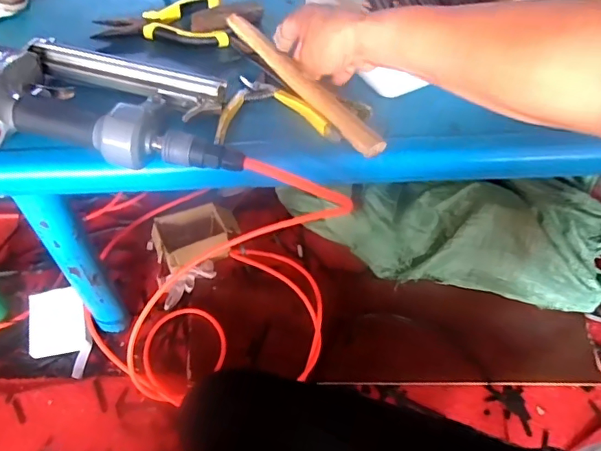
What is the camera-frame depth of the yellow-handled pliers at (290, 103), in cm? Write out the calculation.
Edges: (214, 138), (339, 135)
Physical span across the view ~ 12.7 cm
Span in pixels = sqrt((339 - 214)**2 + (138 - 135)**2) = 125 px
Focal length ~ 480 px
Depth = focal length * physical span / span in pixels = 480 * 12.7 / 125 = 48.8 cm
